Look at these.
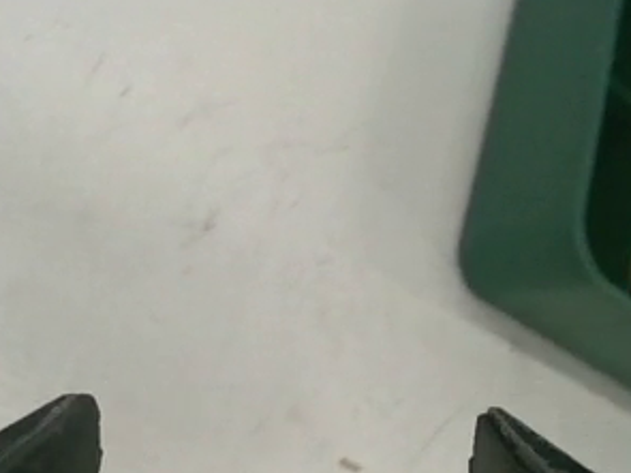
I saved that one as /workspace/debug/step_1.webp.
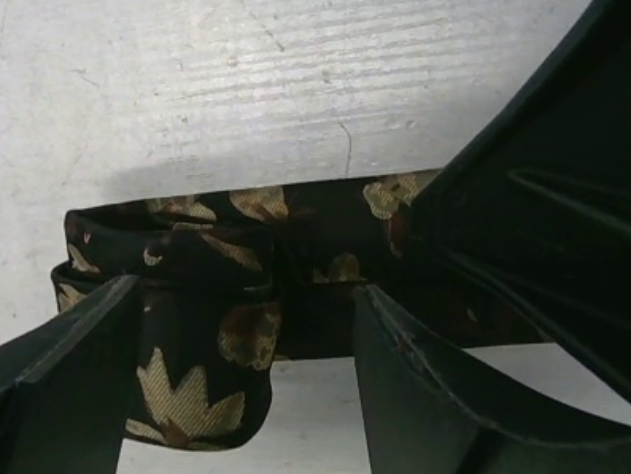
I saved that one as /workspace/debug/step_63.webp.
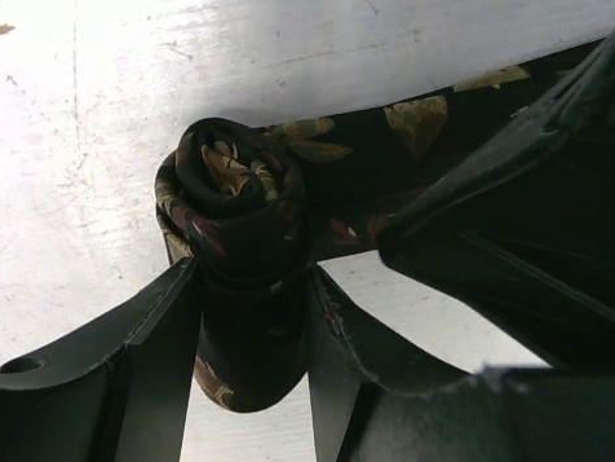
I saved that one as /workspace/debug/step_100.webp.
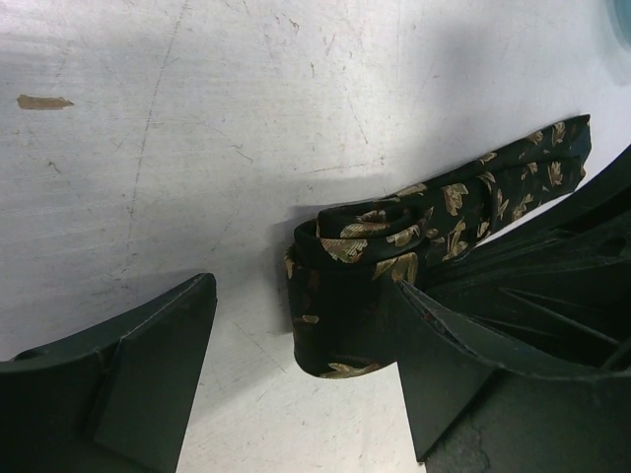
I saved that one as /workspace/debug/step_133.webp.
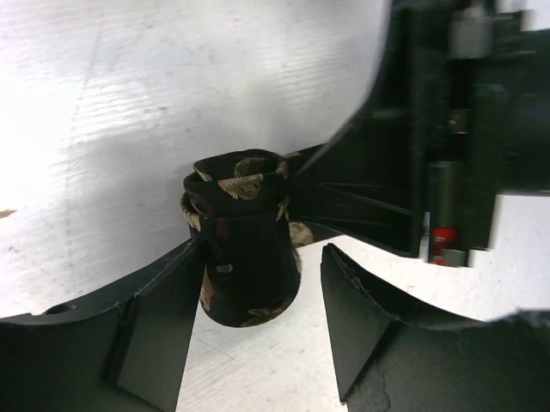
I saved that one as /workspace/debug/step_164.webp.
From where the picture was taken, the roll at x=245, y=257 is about 13.8 centimeters away.
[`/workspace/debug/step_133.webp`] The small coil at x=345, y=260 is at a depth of 14.7 centimeters.
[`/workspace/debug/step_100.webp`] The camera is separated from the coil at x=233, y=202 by 13.9 centimeters.
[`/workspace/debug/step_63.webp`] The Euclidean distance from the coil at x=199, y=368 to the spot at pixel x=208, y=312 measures 1.5 centimeters.
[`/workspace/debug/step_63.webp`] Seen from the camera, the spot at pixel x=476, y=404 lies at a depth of 7.9 centimeters.
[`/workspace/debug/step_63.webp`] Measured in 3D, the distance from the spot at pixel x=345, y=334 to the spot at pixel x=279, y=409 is 4.0 centimeters.
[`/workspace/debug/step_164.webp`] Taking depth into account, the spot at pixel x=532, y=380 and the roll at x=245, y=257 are 11.2 centimeters apart.
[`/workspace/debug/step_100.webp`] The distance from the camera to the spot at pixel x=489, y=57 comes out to 18.2 centimeters.
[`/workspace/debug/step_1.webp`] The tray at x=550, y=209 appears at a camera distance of 38.2 centimeters.
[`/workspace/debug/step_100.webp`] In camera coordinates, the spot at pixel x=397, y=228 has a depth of 13.4 centimeters.
